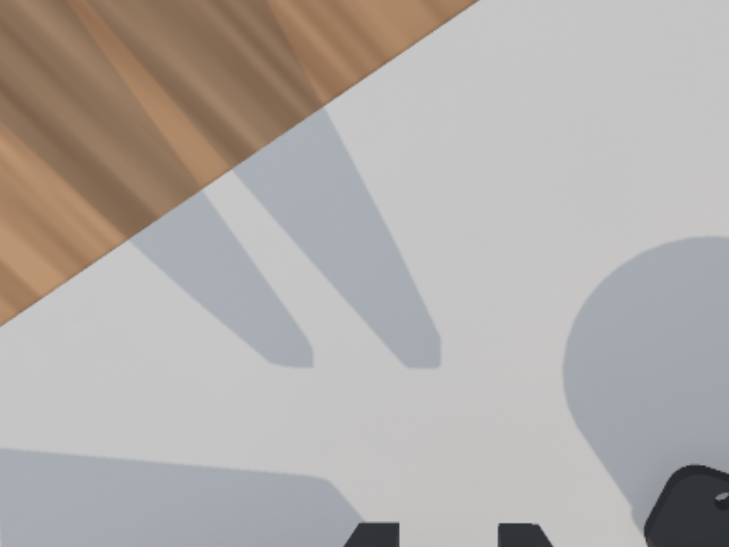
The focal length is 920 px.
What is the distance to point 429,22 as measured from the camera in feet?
0.493

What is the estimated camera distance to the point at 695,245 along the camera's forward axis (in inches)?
6.26

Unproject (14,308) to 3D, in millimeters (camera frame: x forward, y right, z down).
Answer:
(176, -65, 6)

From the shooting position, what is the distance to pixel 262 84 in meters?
0.157

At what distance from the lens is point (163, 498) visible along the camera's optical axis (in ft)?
0.617

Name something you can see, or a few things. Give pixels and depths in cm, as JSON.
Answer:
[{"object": "key", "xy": [695, 544], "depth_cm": 17.7}]

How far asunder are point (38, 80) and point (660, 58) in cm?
10.5

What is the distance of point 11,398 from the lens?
18.3 centimetres

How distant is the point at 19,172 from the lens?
0.546 feet

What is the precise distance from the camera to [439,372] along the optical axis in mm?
172

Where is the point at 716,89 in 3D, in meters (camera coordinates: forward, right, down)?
(0.149, 0.059, -0.031)

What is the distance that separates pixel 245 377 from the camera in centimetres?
17.7
